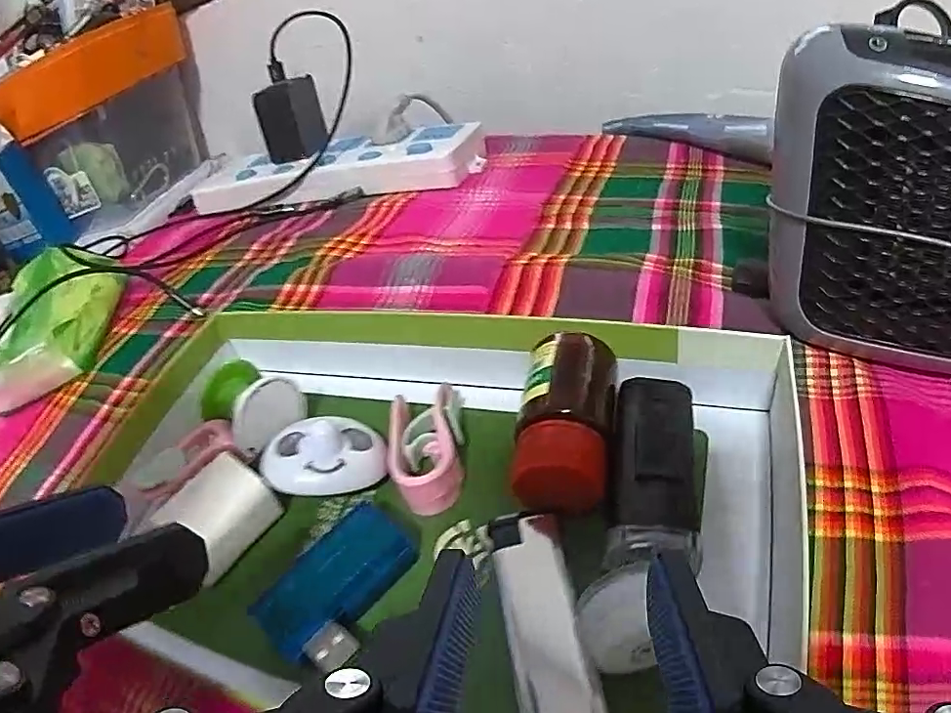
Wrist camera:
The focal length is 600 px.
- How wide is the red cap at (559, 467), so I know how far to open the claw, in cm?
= 2.7
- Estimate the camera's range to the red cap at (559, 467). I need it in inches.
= 6.7
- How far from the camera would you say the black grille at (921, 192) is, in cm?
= 16.5
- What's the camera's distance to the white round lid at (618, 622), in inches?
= 5.5
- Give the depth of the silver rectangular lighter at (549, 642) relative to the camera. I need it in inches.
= 5.9
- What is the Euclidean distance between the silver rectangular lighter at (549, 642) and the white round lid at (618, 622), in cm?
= 2.2
